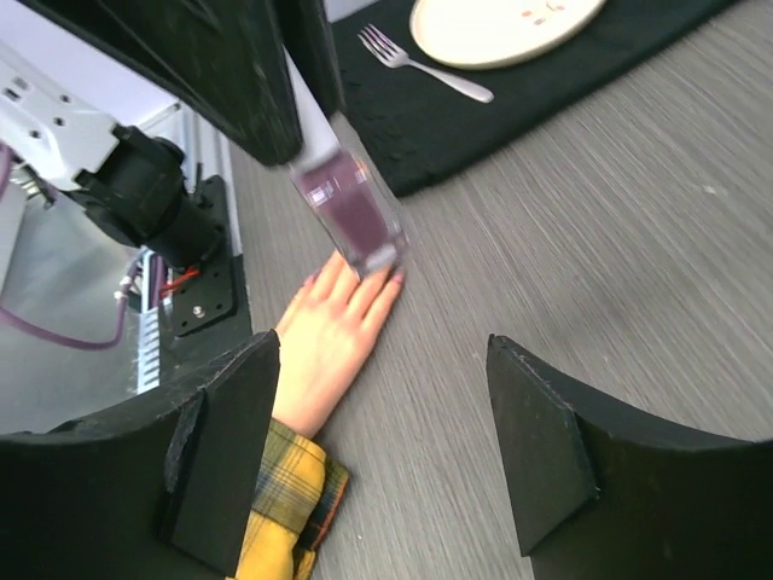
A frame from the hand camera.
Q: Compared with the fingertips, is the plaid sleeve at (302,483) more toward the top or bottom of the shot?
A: bottom
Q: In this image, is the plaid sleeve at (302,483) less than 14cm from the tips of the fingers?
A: no
